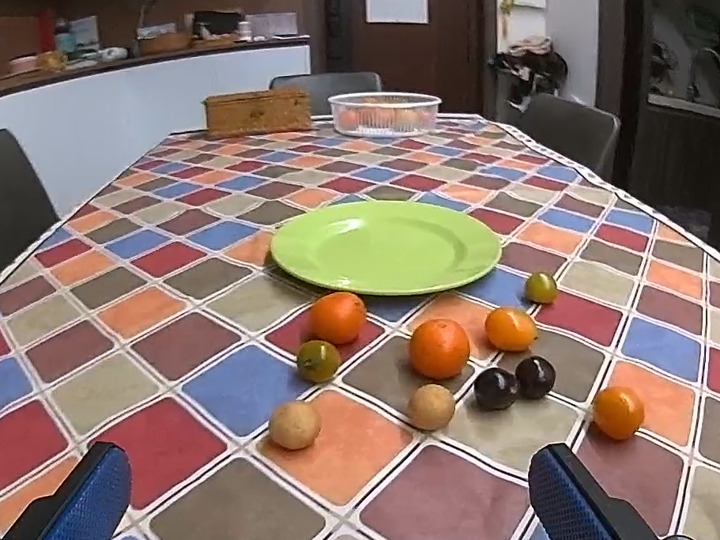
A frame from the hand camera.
Operator: If the arm was aimed at the tan round fruit at (293, 425) but stopped at the orange at (438, 343), on which side of its target did it miss, right or left?
Robot: Right.
Operator: To touch the tan round fruit at (293, 425) and then the orange at (438, 343), should the gripper travel to the right or left?
Robot: Right.
